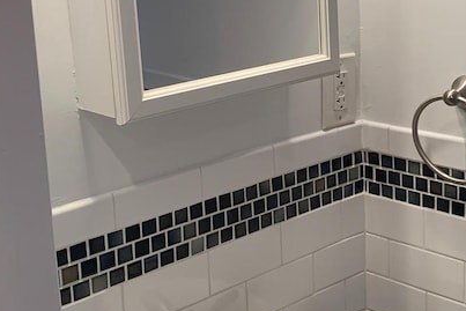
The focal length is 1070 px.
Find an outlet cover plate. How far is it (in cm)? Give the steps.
Position in the image: (340, 94)
Opposite edges: (331, 130), (349, 52)
Size in pixels = √((349 − 331)² + (130 − 52)²) = 80 px
Actual size ≈ 13.4 cm
Distance from the camera = focal length × actual size ÷ size in pixels = 1070 × 13.4 ÷ 80 = 179.2 cm
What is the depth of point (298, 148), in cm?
173.4
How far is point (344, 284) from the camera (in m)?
1.844
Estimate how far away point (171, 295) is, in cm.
157.8
